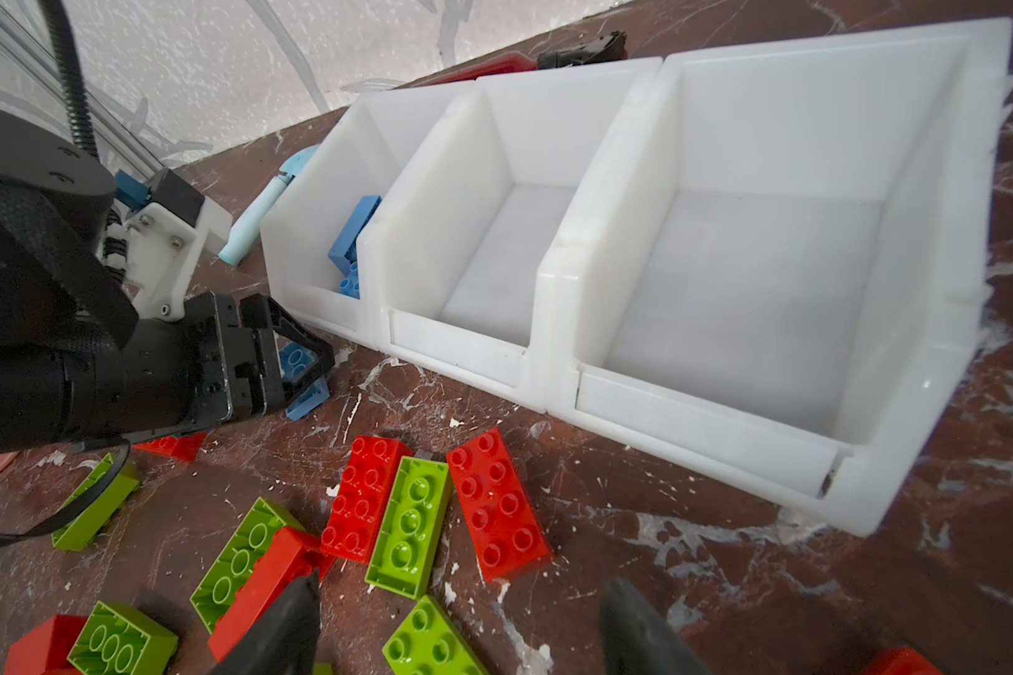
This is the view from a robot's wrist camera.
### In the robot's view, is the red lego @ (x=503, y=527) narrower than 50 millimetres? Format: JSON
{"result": true}

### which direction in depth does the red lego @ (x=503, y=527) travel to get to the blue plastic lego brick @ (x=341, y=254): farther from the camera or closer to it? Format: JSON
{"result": "farther"}

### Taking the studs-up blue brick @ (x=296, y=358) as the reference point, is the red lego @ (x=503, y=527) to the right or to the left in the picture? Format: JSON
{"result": "right"}

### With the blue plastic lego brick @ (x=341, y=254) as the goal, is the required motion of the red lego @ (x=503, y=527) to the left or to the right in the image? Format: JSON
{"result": "left"}

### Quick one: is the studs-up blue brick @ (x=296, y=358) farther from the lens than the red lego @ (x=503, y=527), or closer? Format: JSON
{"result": "farther"}

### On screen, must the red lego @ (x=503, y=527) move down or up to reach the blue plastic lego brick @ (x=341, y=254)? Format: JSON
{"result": "up"}

